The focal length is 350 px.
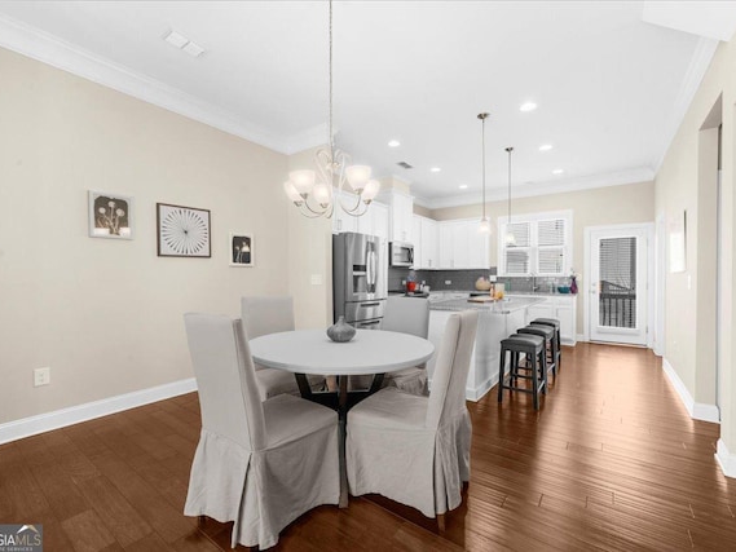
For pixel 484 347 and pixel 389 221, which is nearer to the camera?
pixel 484 347

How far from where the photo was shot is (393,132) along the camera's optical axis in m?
4.10

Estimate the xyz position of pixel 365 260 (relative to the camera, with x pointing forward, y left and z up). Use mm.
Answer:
(4462, 30, 196)

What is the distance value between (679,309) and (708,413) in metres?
1.11

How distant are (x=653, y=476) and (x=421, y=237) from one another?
5.19 meters

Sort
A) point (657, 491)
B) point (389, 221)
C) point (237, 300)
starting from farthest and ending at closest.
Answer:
1. point (389, 221)
2. point (237, 300)
3. point (657, 491)

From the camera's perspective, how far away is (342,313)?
4213mm

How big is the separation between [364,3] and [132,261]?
2705mm

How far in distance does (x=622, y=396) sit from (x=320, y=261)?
11.2 ft

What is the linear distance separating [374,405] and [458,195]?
20.2ft

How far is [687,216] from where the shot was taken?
3146mm

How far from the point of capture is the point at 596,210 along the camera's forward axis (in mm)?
5911

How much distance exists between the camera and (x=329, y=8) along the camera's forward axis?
222 cm

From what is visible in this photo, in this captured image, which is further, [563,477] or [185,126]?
[185,126]

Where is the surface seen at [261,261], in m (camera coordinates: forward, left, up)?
(4.12, 1.23, 0.16)

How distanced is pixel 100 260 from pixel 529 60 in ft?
12.4

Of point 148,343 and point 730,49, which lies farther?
point 148,343

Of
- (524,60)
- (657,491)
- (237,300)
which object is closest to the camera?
(657,491)

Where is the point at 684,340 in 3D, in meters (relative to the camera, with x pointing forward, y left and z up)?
(3.28, -3.00, -0.61)

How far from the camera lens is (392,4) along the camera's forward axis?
2.19m

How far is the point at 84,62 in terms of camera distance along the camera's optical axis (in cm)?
279

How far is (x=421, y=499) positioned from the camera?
5.33ft

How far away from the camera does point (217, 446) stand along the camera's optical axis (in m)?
1.64
